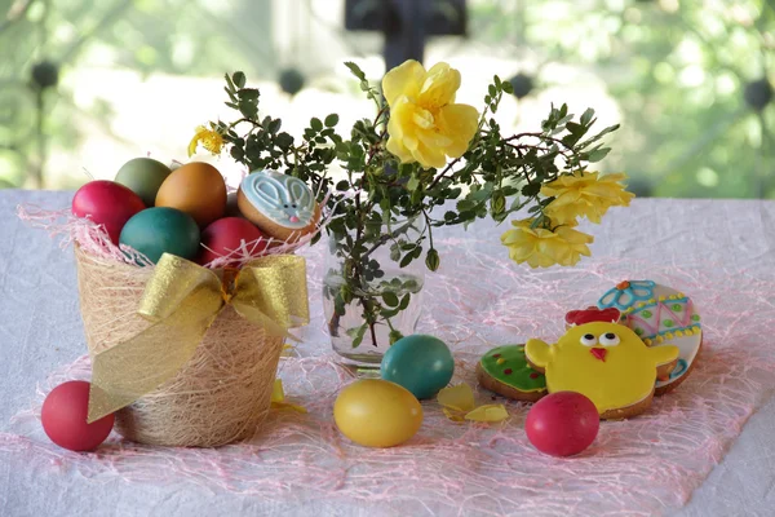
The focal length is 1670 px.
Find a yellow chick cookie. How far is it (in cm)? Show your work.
Position in the image: (603, 366)
Edges: (525, 350), (656, 376)
Size in the image = √((656 − 525)² + (376 − 350)²) = 134 px
Actual size ≈ 9.2 cm
Distance from the camera = focal length × actual size ÷ size in the image = 1670 × 9.2 ÷ 134 = 114.7 cm
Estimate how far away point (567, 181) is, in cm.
113.0
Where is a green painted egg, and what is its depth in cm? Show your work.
Position in the image: (162, 233)
Edges: (122, 230), (199, 237)
Size in the image = √((199 − 122)² + (237 − 230)²) = 77 px
Actual size ≈ 4.9 cm
Distance from the camera = focal length × actual size ÷ size in the image = 1670 × 4.9 ÷ 77 = 106.3 cm
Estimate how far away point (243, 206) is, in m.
1.077
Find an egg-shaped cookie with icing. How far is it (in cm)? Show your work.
Position in the image: (659, 322)
Edges: (624, 281), (694, 365)
Size in the image = √((694 − 624)² + (365 − 281)²) = 109 px
Actual size ≈ 7.9 cm
Distance from the camera = focal length × actual size ÷ size in the image = 1670 × 7.9 ÷ 109 = 121.0 cm
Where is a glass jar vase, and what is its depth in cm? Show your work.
Position in the image: (373, 290)
Edges: (350, 363), (395, 221)
Size in the image = √((395 − 350)² + (363 − 221)²) = 149 px
Actual size ≈ 10.8 cm
Distance from the camera = focal length × actual size ÷ size in the image = 1670 × 10.8 ÷ 149 = 121.0 cm
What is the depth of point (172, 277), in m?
1.029
